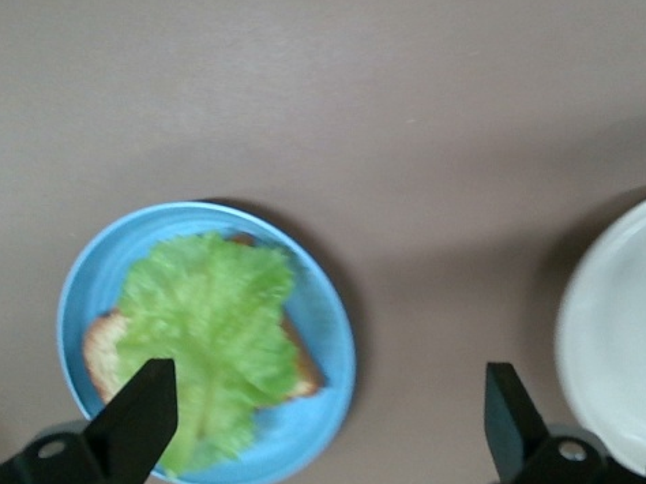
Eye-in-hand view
Operator: How far must I push the gripper forward so the fingertips line up with the lettuce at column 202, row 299?
Robot: 155 mm.
Operator: How far do I need to slide sideways to line up with the lettuce?
Robot: Left by 91 mm.
